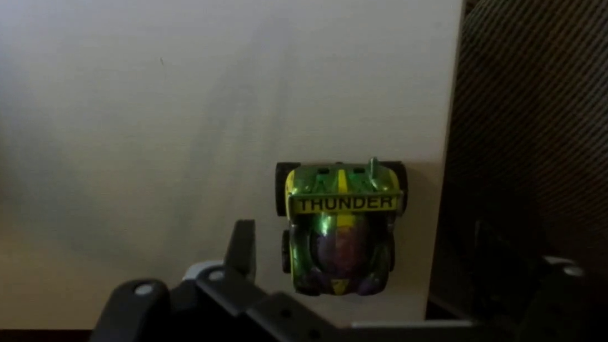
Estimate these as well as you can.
The real-world distance between the spot at (29, 97) and the spot at (148, 11) is approximately 81 millimetres.
The distance of the car at pixel (344, 232) from the spot at (33, 0) is about 186 millimetres.
The camera is separated from the car at pixel (344, 232) by 186 millimetres.
From the lens, the spot at (148, 11) is about 197 millimetres away.
